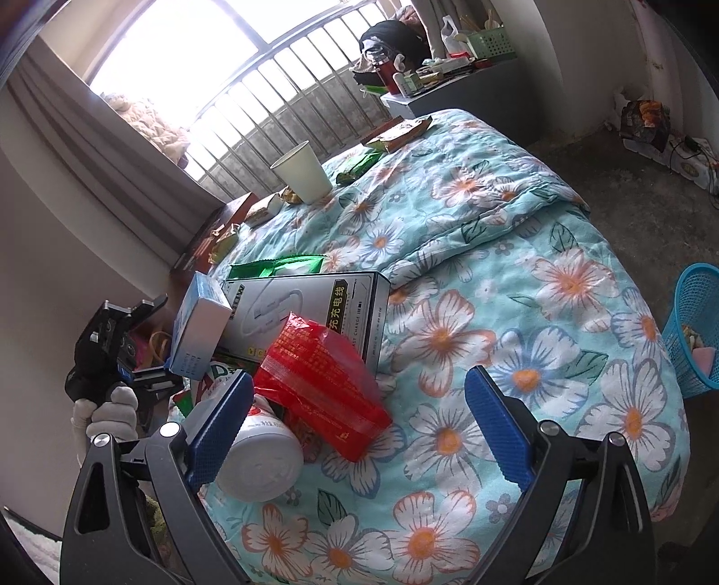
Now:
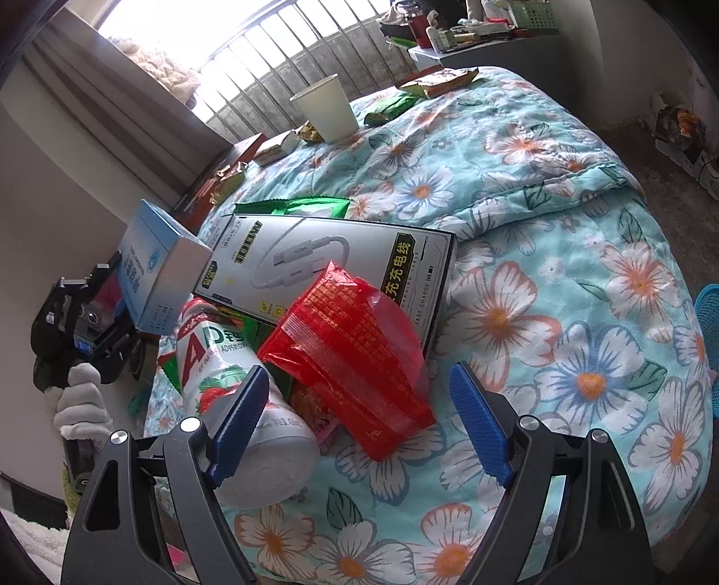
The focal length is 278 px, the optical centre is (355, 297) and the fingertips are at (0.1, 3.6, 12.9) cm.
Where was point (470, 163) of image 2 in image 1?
[419, 211]
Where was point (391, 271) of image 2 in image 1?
[332, 310]
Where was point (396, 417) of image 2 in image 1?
[355, 420]
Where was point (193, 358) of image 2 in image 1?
[203, 389]
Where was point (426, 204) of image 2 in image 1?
[383, 253]
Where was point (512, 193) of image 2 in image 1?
[451, 232]
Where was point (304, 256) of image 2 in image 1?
[274, 308]
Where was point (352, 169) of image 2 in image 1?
[327, 227]
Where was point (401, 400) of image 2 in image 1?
[357, 406]
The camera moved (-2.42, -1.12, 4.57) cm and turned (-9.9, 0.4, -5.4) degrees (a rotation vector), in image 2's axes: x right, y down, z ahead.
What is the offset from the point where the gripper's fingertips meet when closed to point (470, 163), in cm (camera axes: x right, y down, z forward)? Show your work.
Same point in image 1: (419, 211)
Lens distortion: too large to triangulate
Estimated depth ≈ 19.4 cm
Right of the camera ≈ 9.4 cm
Down from the camera ≈ -10.9 cm
From the fingertips = (right, down, depth) − fingertips = (9.4, -10.9, 19.4) − (0.1, 3.6, 12.9) = (9.3, -14.5, 6.5) cm
Between the fingers? no
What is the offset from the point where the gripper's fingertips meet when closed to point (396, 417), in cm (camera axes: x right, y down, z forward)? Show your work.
Same point in image 1: (355, 420)
Lens distortion: small
Corrected for the turn = (355, 420) rotated by (9.9, -0.4, 5.4) degrees = (344, 366)
Disparity in x = 344 − 396 = -52 px
Pixels from centre = 344 − 355 = -11 px
Depth = (focal length × move right − pixels from centre × move ahead) / disparity = (278 × (-2.42) − (-11) × 4.57) / (-52) = (-672.76 − (-50.27)) / (-52) = -622.49 / (-52) = 12.0 cm
Right of the camera ≈ 1.9 cm
Down from the camera ≈ 5.6 cm
From the fingertips = (right, down, depth) − fingertips = (1.9, 5.6, 12.0) − (0.1, 3.6, 12.9) = (1.8, 2.0, -0.9) cm
Between the fingers? maybe
